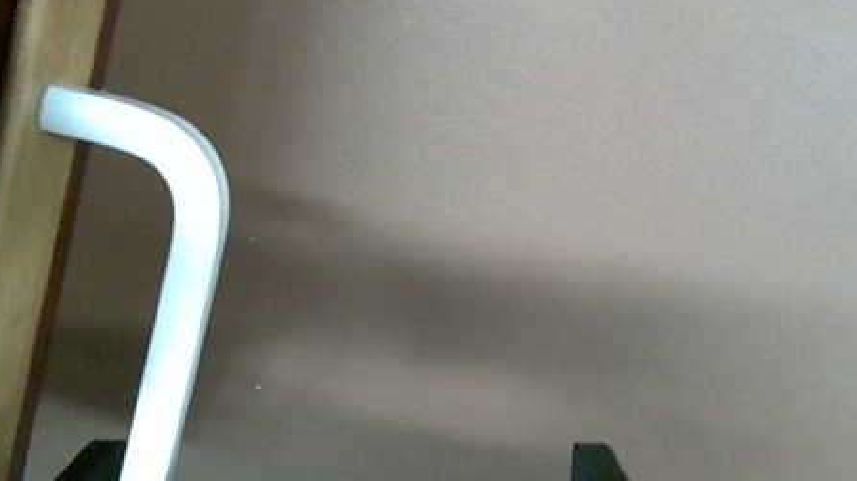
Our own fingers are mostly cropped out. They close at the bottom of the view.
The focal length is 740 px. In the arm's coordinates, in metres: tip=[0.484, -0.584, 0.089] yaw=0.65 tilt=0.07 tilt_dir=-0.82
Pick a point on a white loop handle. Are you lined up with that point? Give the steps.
White loop handle: at (180, 310)
Going straight down, the gripper lands at: (373, 317)
Offset right in the picture ≈ -0.025 m
Offset up in the picture ≈ 0.049 m
Picture right, in the arm's axes = (cos(yaw), sin(yaw)) = (cos(0.65), sin(0.65)) = (0.796, 0.605)
Picture up, in the arm's axes = (-sin(yaw), cos(yaw)) = (-0.605, 0.796)
Move = offset right · picture right + offset up · picture up = -0.025 · (0.796, 0.605) + 0.049 · (-0.605, 0.796) = (-0.050, 0.024) m
Goal = tip + move = (0.484, -0.584) + (-0.050, 0.024) = (0.434, -0.560) m
Length of the move = √((-0.050)² + 0.024²) = 0.055 m
Lined up (within 0.02 m)? 0.055 ≥ 0.02, so no
